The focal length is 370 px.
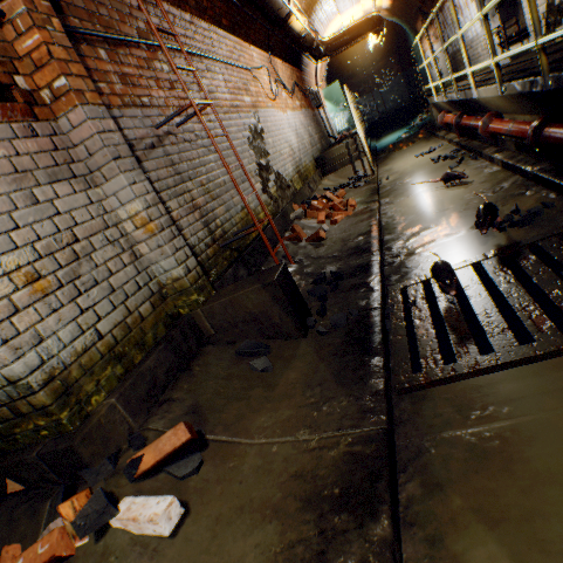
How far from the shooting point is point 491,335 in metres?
2.10

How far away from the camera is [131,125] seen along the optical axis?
3.42 metres

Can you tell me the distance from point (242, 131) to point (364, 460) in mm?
5516

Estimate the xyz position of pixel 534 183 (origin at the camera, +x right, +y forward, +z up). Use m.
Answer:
(2.66, 3.99, 1.01)

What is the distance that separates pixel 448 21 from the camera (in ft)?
37.2

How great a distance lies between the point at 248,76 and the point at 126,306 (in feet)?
20.1

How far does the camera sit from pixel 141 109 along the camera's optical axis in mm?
3644

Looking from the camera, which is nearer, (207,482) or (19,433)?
(207,482)

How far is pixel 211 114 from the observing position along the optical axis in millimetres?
5144

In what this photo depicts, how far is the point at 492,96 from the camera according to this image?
4.72 meters

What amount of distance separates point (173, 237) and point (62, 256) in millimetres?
868

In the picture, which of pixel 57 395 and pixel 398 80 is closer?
pixel 57 395

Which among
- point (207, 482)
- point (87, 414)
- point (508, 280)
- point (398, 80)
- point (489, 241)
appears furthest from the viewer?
point (398, 80)

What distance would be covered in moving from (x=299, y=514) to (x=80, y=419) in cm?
127

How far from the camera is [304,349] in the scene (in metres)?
2.70

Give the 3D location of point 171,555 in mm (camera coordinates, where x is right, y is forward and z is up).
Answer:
(-449, 1441, -1124)

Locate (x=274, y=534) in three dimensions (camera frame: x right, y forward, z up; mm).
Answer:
(-27, 1428, -1028)

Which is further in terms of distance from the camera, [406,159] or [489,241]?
[406,159]

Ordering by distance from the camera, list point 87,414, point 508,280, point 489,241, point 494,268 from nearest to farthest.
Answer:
1. point 87,414
2. point 508,280
3. point 494,268
4. point 489,241

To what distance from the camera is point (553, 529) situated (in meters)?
1.14

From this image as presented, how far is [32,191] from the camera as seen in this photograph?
2.27 metres

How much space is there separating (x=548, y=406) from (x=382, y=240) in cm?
333

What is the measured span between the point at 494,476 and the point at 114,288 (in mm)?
2376
